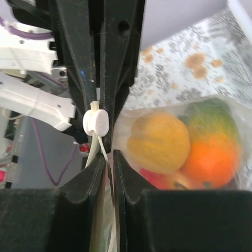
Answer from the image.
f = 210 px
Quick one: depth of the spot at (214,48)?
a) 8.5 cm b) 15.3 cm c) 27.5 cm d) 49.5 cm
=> d
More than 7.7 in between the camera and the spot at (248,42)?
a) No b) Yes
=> b
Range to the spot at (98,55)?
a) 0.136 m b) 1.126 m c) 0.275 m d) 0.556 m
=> a
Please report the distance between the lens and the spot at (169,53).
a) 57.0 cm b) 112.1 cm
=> a
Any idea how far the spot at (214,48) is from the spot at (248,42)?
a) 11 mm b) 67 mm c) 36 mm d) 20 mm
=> b
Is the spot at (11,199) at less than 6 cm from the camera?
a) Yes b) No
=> a
